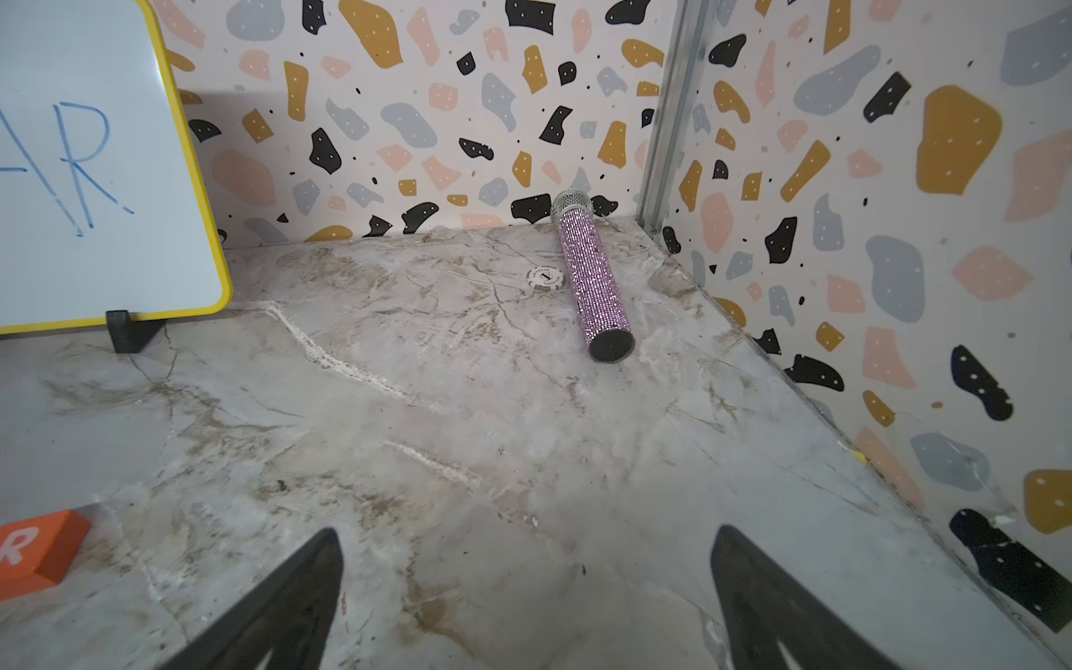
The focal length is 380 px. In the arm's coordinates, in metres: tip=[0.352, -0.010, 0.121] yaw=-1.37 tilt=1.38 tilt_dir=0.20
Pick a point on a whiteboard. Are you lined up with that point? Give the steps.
Whiteboard: at (109, 240)
Spot straight below the gripper: below the picture
Offset right in the picture ~ -0.316 m
Offset up in the picture ~ 0.212 m
Picture right, in the arm's axes = (cos(yaw), sin(yaw)) = (cos(-1.37), sin(-1.37)) = (0.199, -0.980)
Picture up, in the arm's axes = (-sin(yaw), cos(yaw)) = (0.980, 0.199)
Move = offset right * picture right + offset up * picture up = -0.316 * (0.199, -0.980) + 0.212 * (0.980, 0.199) = (0.145, 0.352) m
Goal = tip + move = (0.352, -0.010) + (0.145, 0.352) = (0.497, 0.342) m
Distance to move = sqrt(0.145**2 + 0.352**2) = 0.381 m
Lined up (within 0.02 m)? 0.381 >= 0.02, so no
